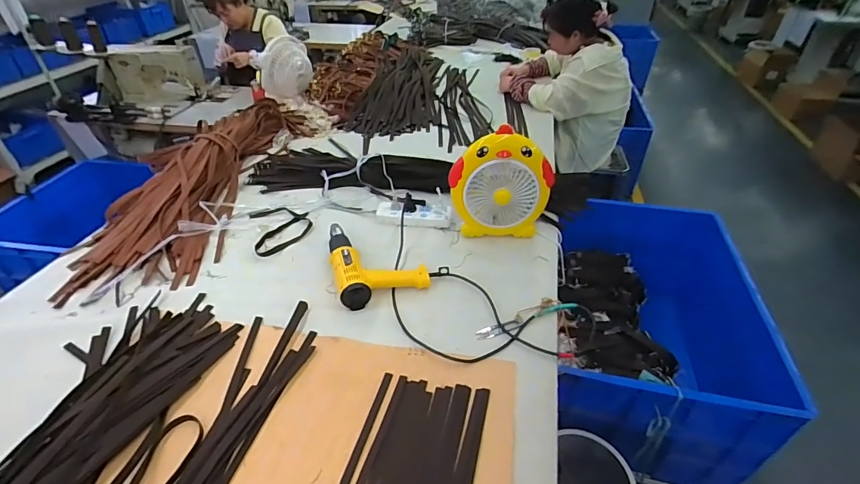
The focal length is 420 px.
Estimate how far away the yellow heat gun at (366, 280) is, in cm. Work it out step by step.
Opposite edges: (329, 238), (429, 287)
Physical span ≈ 26.8 cm
Span in the image = √((429 - 329)² + (287 - 238)²) = 111 px
Depth = focal length · physical span / span in the image = 420 · 26.8 / 111 = 101.4 cm
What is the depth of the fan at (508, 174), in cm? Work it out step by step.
Opposite edges: (503, 124), (503, 236)
Physical span ≈ 27.8 cm
Span in the image = 236 - 124 = 112 px
Depth = focal length · physical span / span in the image = 420 · 27.8 / 112 = 104.2 cm
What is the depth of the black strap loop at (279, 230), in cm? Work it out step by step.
Opposite edges: (256, 254), (308, 212)
Physical span ≈ 18.1 cm
Span in the image = √((308 - 256)² + (254 - 212)²) = 67 px
Depth = focal length · physical span / span in the image = 420 · 18.1 / 67 = 113.5 cm
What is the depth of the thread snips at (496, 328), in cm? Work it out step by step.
Opposite edges: (476, 336), (521, 321)
Physical span ≈ 9.8 cm
Span in the image = √((521 - 476)² + (336 - 321)²) = 47 px
Depth = focal length · physical span / span in the image = 420 · 9.8 / 47 = 87.6 cm
